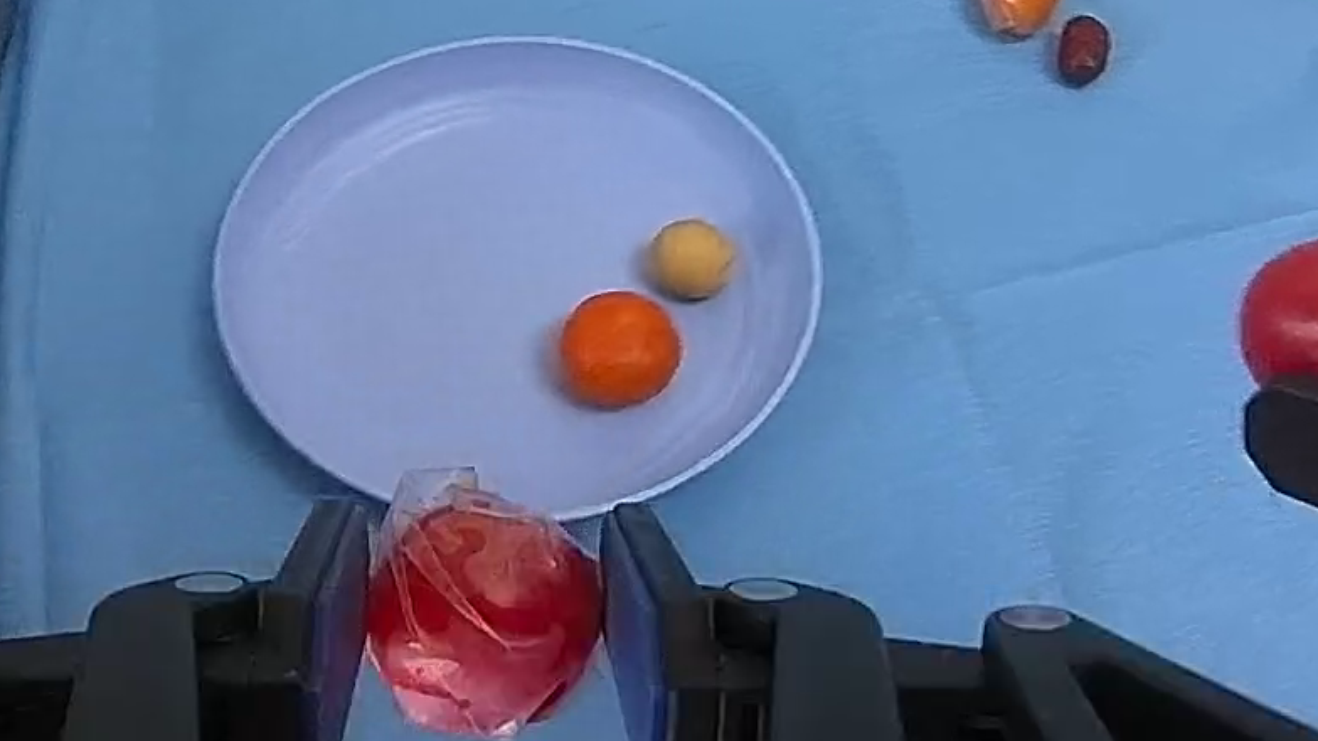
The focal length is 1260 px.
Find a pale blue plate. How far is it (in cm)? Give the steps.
Position in the image: (361, 266)
Edge pixels: (218, 236), (819, 314)
Size in pixels = sqrt((819 - 218)^2 + (314 - 236)^2) = 606 px
Physical size: about 20.1 cm
Distance = focal length * physical size / size in pixels = 1260 * 20.1 / 606 = 41.8 cm
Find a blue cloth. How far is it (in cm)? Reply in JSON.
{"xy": [950, 149], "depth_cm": 46.2}
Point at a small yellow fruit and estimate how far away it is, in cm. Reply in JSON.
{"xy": [692, 261], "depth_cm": 41.2}
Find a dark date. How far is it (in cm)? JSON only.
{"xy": [1084, 51], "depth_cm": 47.1}
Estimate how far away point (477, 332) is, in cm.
41.5
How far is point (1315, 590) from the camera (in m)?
0.33
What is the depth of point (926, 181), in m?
0.45
